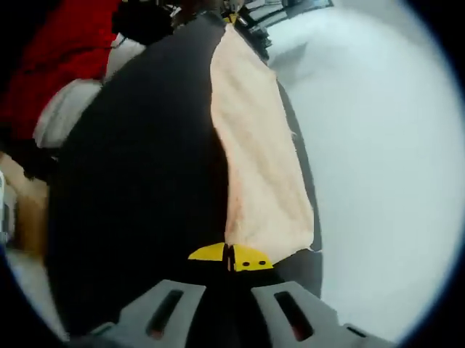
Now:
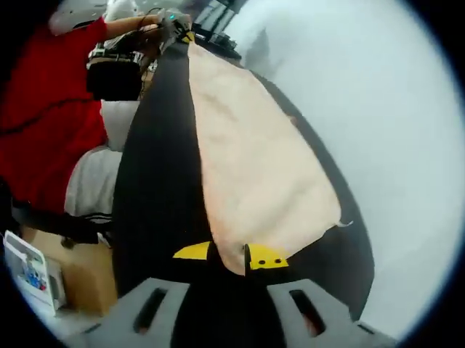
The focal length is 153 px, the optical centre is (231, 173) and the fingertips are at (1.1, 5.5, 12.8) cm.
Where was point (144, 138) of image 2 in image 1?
[147, 83]
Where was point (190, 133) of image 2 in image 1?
[201, 96]
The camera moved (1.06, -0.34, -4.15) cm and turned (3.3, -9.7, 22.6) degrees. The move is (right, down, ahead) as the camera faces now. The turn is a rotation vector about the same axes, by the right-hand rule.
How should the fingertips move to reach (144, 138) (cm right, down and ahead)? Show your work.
In image 1: (147, 83)
Lens distortion: too large to triangulate
Estimated depth ~ 14.9 cm
Right of the camera ~ -9.7 cm
Down from the camera ~ -4.0 cm
Offset = (right, down, depth) - fingertips = (-9.7, -4.0, 14.9) - (1.1, 5.5, 12.8) = (-10.8, -9.5, 2.1) cm
Between the fingers? no
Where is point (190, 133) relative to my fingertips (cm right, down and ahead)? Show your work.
In image 1: (201, 96)
Lens distortion: too large to triangulate
Estimated depth ~ 18.7 cm
Right of the camera ~ -5.3 cm
Down from the camera ~ -5.1 cm
Offset = (right, down, depth) - fingertips = (-5.3, -5.1, 18.7) - (1.1, 5.5, 12.8) = (-6.4, -10.6, 5.9) cm
Between the fingers? no
